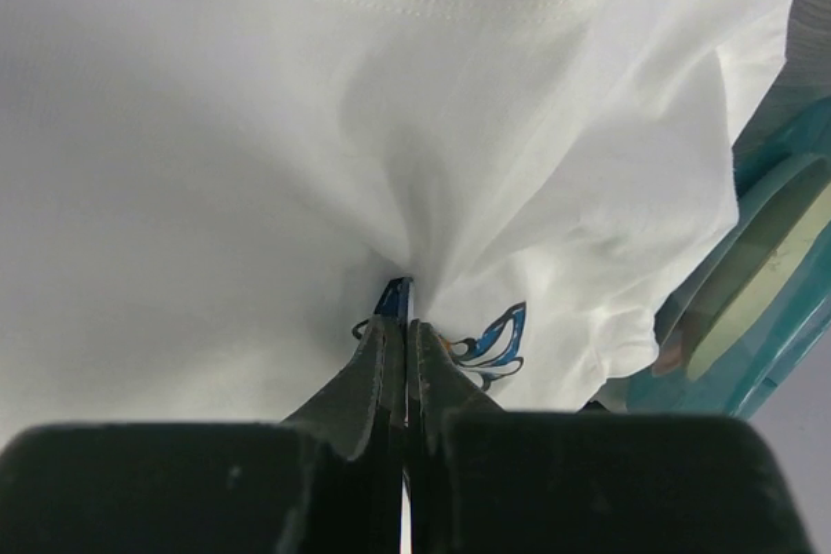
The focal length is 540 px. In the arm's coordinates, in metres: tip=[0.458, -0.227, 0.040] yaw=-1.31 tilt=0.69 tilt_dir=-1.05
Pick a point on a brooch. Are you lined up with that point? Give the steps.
Brooch: pixel (394, 295)
Spot straight below the gripper: (364, 289)
Gap right in the image: about 0.008 m
Gap up in the image: about -0.005 m
Image right, in the arm's axes = (cos(yaw), sin(yaw)) = (cos(-1.31), sin(-1.31)) = (0.258, -0.966)
Image up, in the arm's axes = (-sin(yaw), cos(yaw)) = (0.966, 0.258)
Move = gap right * image right + gap up * image up = 0.008 * (0.258, -0.966) + (-0.005) * (0.966, 0.258) = (-0.003, -0.009) m
New position = tip + move = (0.458, -0.227) + (-0.003, -0.009) = (0.455, -0.236) m
Distance to move = sqrt((-0.003)^2 + (-0.009)^2) = 0.009 m
Lined up (within 0.02 m)? 0.009 < 0.02, so yes
